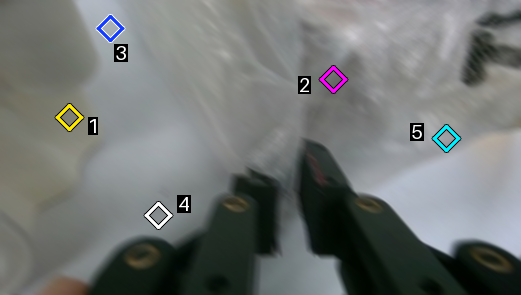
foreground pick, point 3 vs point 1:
point 1
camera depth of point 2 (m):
0.138
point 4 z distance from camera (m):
0.101
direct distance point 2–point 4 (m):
0.105
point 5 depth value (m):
0.141
